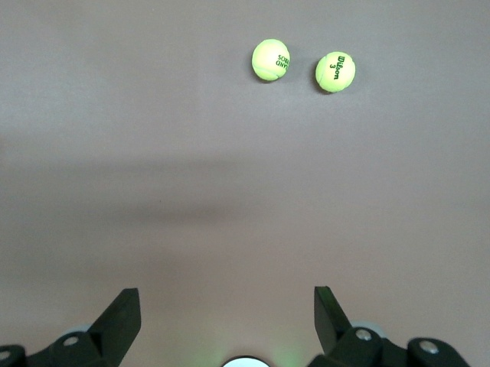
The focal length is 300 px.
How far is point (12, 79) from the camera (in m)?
0.580
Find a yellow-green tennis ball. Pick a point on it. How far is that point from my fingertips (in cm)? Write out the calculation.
Where the fingertips would meet: at (227, 292), depth ~ 16.4 cm
Yellow-green tennis ball: at (271, 53), depth ~ 50.6 cm
Ahead = object depth - fingertip depth = 50.6 - 16.4 = 34.2 cm
Right of the fingertips ~ 5.3 cm
Down from the fingertips ~ -28.4 cm
Straight-line distance = sqrt(ahead**2 + right**2 + down**2) = sqrt(34.2**2 + 5.3**2 + (-28.4)**2) = 44.8 cm
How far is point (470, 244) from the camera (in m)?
0.630
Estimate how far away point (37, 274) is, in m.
0.675
